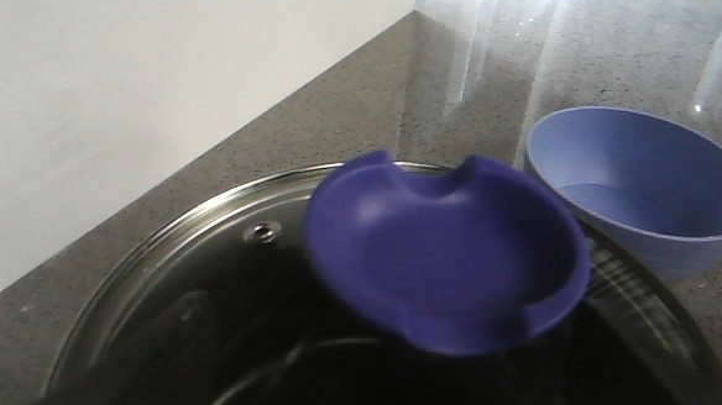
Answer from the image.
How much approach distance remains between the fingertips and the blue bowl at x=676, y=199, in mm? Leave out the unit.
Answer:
307
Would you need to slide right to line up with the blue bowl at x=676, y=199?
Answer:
Yes.
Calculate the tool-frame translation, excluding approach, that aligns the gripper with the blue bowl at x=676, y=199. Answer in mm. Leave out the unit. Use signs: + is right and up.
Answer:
[207, -107]
